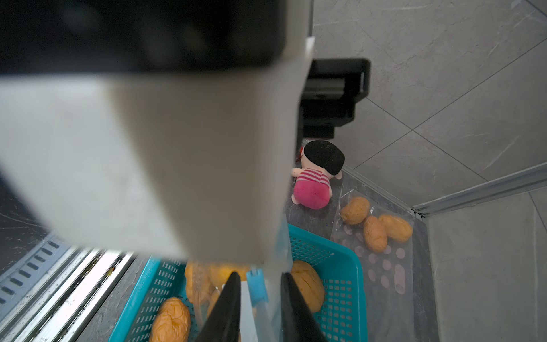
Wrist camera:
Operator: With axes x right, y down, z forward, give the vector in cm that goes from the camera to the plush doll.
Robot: (15.7, -3.1, 50.1)
